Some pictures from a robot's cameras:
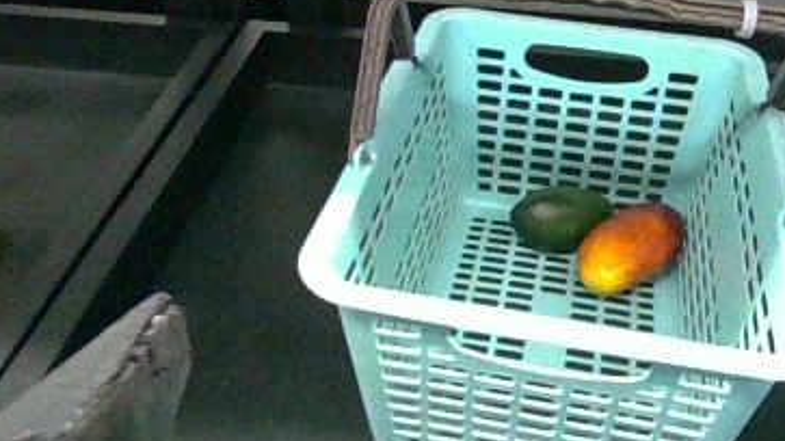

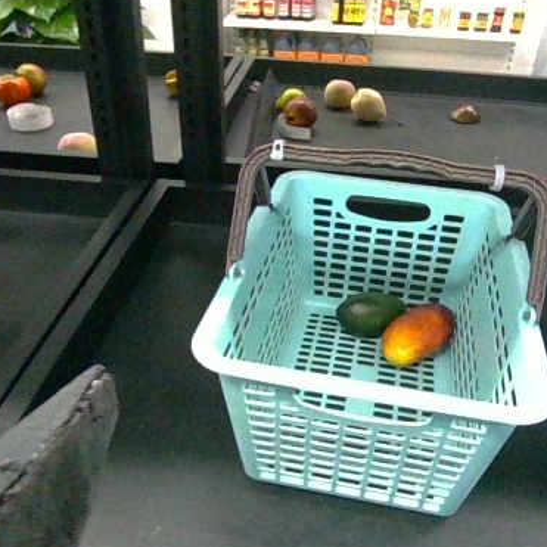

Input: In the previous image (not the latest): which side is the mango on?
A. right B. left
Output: A.
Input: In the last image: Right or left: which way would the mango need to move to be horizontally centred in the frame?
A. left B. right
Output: A.
